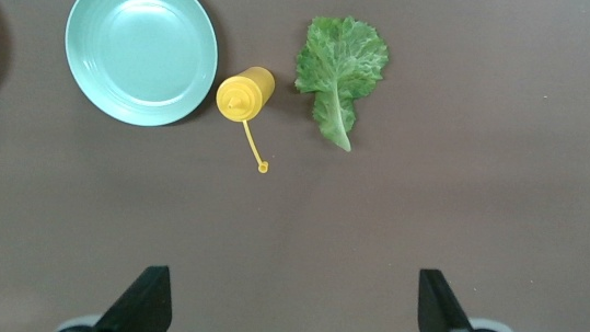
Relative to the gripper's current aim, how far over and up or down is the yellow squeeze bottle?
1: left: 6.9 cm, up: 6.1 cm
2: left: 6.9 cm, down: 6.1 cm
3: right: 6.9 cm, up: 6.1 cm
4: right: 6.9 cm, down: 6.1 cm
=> 1
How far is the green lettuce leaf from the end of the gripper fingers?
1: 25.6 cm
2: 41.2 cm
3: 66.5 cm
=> 2
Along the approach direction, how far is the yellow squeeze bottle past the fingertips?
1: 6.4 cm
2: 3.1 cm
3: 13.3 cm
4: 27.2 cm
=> 4
